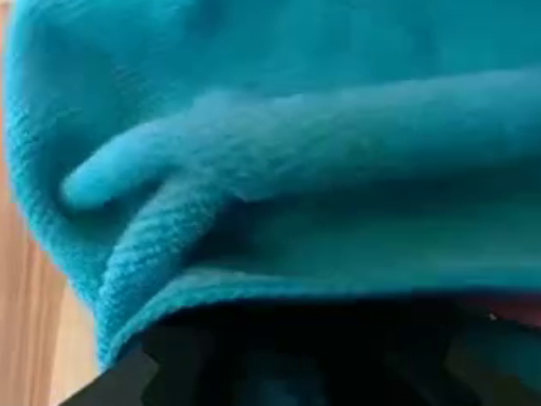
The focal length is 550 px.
How far back from the lens is the point at (215, 345)?
Answer: 2.9 inches
How far back from the lens is the point at (185, 9)?
Answer: 4.7 inches
How far back from the lens is the point at (72, 323)?
Answer: 4.9 inches
How far back from the lens is the point at (205, 237)?
Answer: 3.7 inches
How far back from the lens is the point at (17, 244)?
Answer: 5.3 inches
How far back from the lens is the point at (449, 62)?
Answer: 4.6 inches
Tell me how far into the scene the point at (43, 258) sits, measured from the camera.
Answer: 5.2 inches
